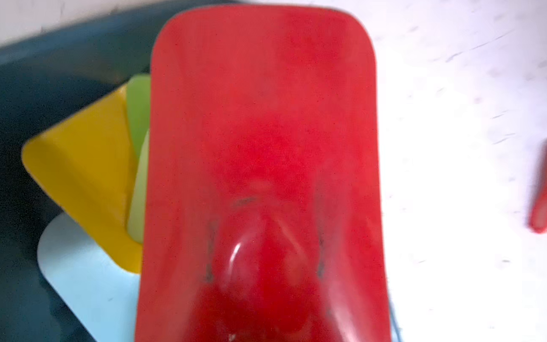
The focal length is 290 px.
In the real scene, the spot at pixel x=518, y=18 and the spot at pixel x=367, y=48 are separated by 229 millimetres, point to point.
Relative to the camera, the spot at pixel x=518, y=18 sits at a depth of 239 millimetres.
A string stretched from the spot at pixel x=420, y=18 to the spot at pixel x=54, y=337 would measure 300 millimetres.
From where the picture was taken, the spot at pixel x=453, y=204 is about 222 millimetres away.
From the spot at pixel x=496, y=332 to the spot at pixel x=50, y=228 it is 328 millimetres.
